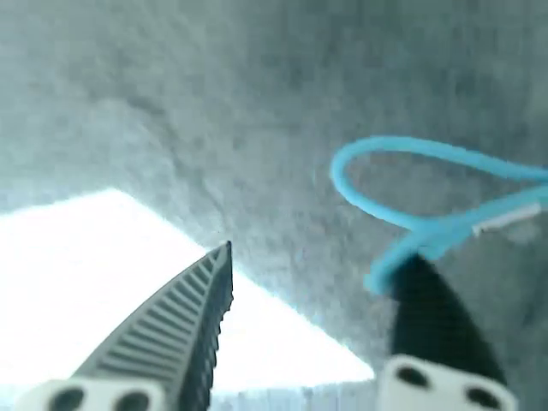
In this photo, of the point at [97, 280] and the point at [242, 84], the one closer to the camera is the point at [242, 84].
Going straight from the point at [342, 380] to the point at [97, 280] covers 0.15 m.
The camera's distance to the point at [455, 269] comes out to 0.20 m.
